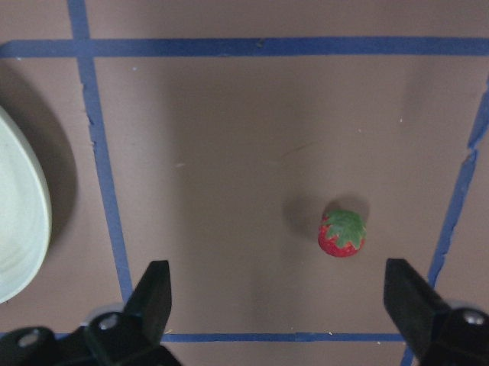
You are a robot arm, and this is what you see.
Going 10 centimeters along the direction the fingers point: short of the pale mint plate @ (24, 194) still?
no
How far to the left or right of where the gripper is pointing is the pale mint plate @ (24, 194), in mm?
left: 158 millimeters
